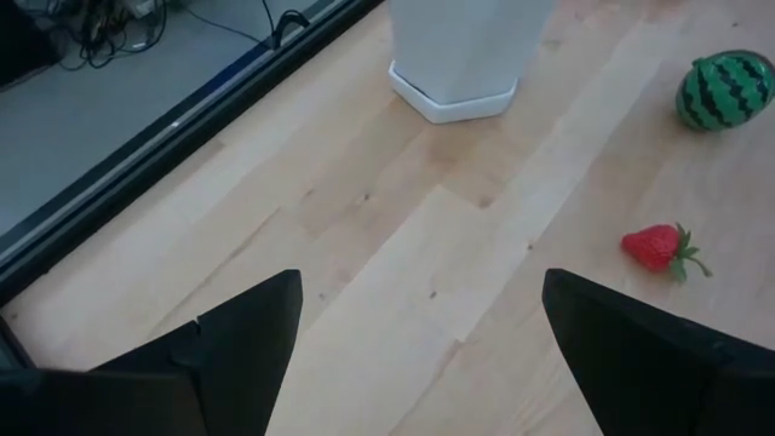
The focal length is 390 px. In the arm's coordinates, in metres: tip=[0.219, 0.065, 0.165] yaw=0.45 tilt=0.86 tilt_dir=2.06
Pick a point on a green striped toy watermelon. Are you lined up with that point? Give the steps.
Green striped toy watermelon: at (728, 86)
Spot straight below the gripper: (416, 380)
Gap right in the picture ≈ 0.254 m
Gap up in the picture ≈ 0.211 m
Picture right, in the arm's axes = (cos(yaw), sin(yaw)) = (cos(0.45), sin(0.45)) = (0.900, 0.435)
Picture up, in the arm's axes = (-sin(yaw), cos(yaw)) = (-0.435, 0.900)
Move = gap right × picture right + gap up × picture up = 0.254 × (0.900, 0.435) + 0.211 × (-0.435, 0.900) = (0.137, 0.300) m
Goal = tip + move = (0.219, 0.065) + (0.137, 0.300) = (0.356, 0.365) m
Distance to move = √(0.137² + 0.300²) = 0.330 m
Lined up (within 0.02 m)? 0.330 ≥ 0.02, so no
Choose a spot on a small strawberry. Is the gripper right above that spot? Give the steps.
Small strawberry: at (658, 247)
Spot straight below the gripper: (416, 380)
Gap right in the picture ≈ 0.174 m
Gap up in the picture ≈ 0.084 m
Picture right, in the arm's axes = (cos(yaw), sin(yaw)) = (cos(0.45), sin(0.45)) = (0.900, 0.435)
Picture up, in the arm's axes = (-sin(yaw), cos(yaw)) = (-0.435, 0.900)
Move = gap right × picture right + gap up × picture up = 0.174 × (0.900, 0.435) + 0.084 × (-0.435, 0.900) = (0.120, 0.151) m
Goal = tip + move = (0.219, 0.065) + (0.120, 0.151) = (0.339, 0.216) m
Distance to move = √(0.120² + 0.151²) = 0.193 m
Lined up (within 0.02 m)? 0.193 ≥ 0.02, so no
